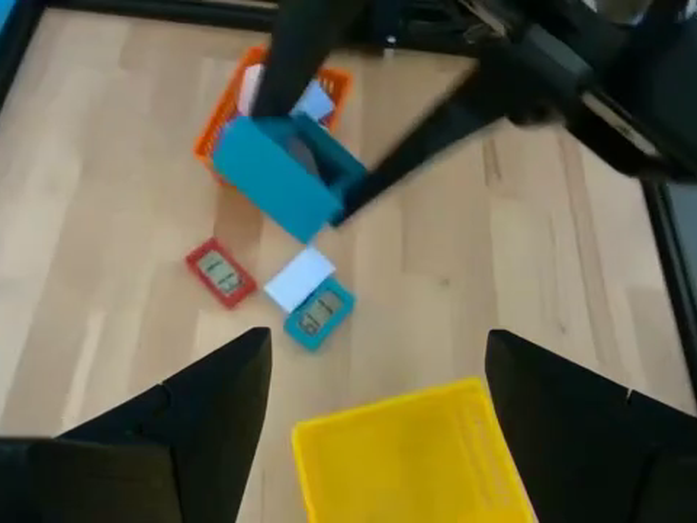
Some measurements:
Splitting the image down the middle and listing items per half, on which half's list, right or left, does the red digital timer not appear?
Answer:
Right.
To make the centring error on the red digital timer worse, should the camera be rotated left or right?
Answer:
Right.
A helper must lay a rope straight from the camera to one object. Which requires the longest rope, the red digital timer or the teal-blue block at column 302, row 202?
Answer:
The red digital timer.
